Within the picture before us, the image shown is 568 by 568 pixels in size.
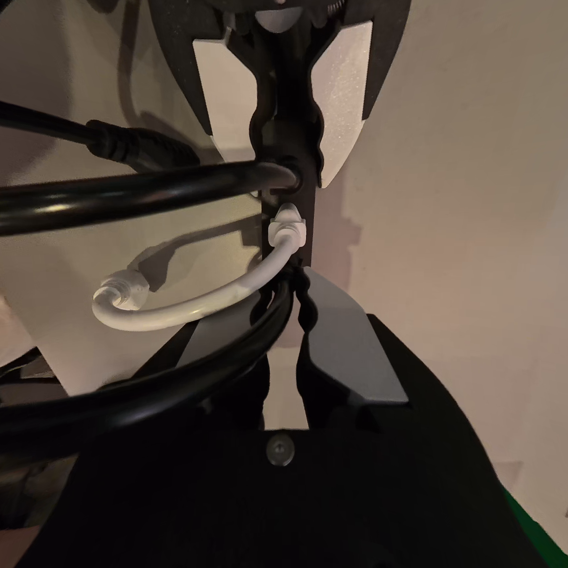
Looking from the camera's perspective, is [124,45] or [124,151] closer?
[124,151]

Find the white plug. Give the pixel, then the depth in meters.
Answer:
(287, 227), 0.128 meters

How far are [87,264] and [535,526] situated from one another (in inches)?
20.11

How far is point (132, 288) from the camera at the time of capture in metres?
0.174

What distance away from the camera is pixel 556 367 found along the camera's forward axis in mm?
250

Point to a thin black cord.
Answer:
[215, 369]

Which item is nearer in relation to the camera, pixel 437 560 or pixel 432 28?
pixel 437 560

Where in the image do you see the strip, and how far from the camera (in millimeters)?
(307, 215), 170 millimeters

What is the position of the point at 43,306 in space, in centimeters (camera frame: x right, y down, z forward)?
(-22.2, 2.0, 22.0)

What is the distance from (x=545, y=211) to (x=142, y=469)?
0.300 metres

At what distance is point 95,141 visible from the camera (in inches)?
4.73

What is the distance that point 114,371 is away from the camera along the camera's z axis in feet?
0.807

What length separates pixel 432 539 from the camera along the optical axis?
0.129 ft

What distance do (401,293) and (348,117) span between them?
0.154m

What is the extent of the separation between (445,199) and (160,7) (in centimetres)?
20.7

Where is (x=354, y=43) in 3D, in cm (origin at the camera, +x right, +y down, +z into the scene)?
(3.0, -10.3, 10.2)

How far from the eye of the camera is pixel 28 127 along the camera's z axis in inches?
3.84

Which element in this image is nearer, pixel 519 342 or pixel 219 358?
pixel 219 358

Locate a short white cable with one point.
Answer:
(184, 316)

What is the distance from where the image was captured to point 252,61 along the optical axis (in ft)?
0.356

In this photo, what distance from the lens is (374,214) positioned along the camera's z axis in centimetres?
19.6
